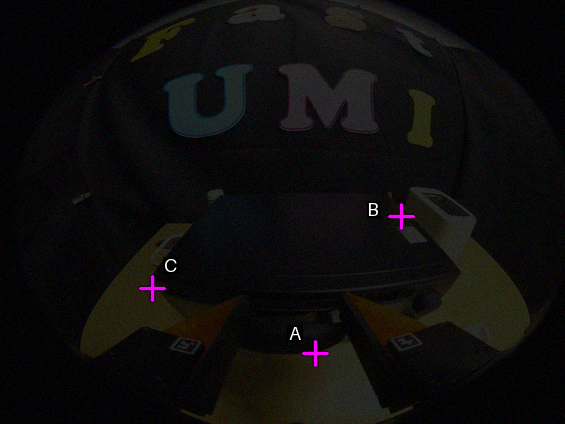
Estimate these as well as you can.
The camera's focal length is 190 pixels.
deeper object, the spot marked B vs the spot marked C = The spot marked C.
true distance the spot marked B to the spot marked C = 51.6 cm.
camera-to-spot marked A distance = 21.3 cm.
